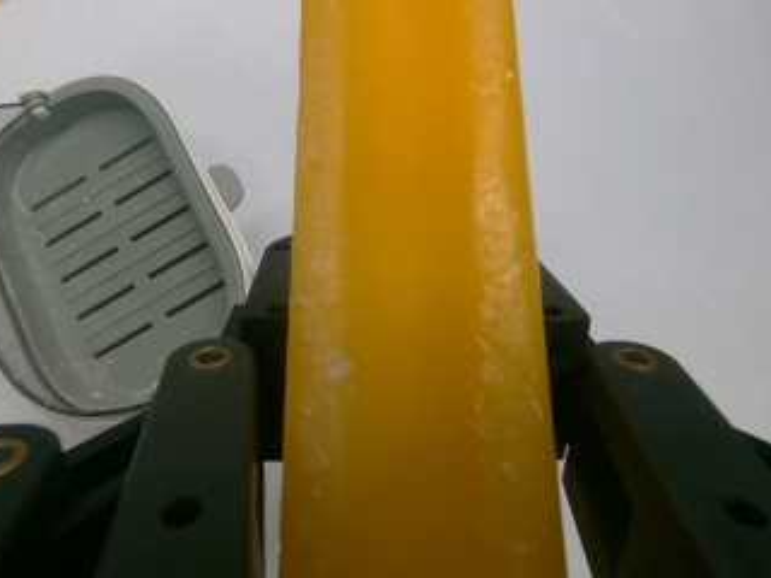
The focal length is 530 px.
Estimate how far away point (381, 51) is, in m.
0.084
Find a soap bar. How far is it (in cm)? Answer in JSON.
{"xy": [410, 278], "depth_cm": 7.5}
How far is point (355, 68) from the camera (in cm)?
8.3
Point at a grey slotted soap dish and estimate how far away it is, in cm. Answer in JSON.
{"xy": [90, 242], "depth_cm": 19.7}
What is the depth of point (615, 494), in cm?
6.9
